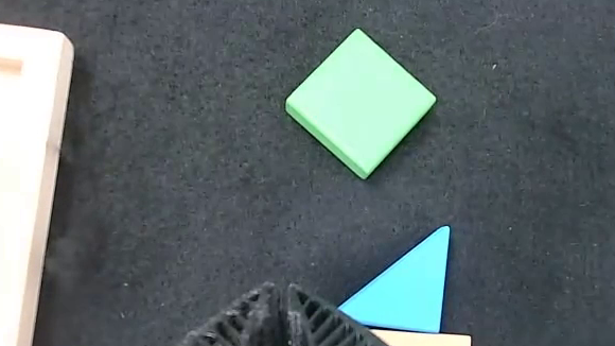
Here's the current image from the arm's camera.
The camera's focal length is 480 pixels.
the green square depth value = 15.6 cm.
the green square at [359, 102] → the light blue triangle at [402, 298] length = 6.4 cm.
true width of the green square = 3.5 cm.
